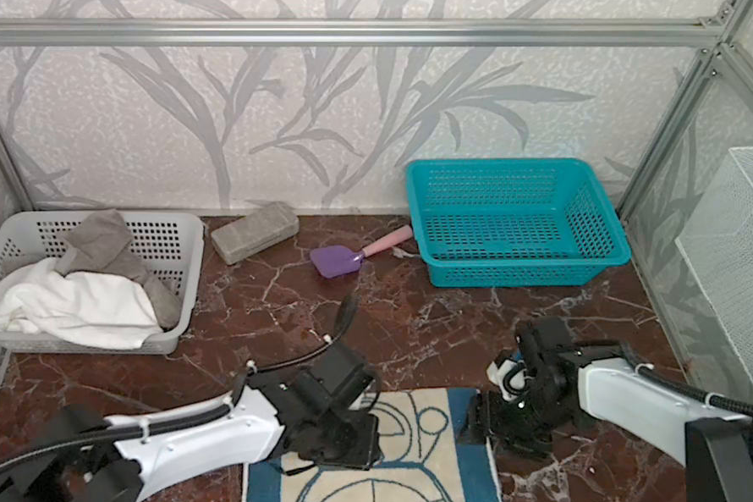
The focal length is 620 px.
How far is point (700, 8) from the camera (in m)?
0.963
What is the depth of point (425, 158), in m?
1.204
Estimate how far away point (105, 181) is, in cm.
123.4
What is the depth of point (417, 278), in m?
1.150
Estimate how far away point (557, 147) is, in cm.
118.4
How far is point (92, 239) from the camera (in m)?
1.072
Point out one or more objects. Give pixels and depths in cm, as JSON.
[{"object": "purple pink toy spatula", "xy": [331, 261], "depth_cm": 118.0}, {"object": "teal plastic basket", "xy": [477, 221], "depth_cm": 123.4}, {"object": "grey sponge block", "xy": [273, 223], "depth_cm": 119.1}, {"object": "grey towel", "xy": [100, 240], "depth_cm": 106.6}]
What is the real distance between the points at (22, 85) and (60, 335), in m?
0.451
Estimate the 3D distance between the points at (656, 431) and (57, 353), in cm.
86.3
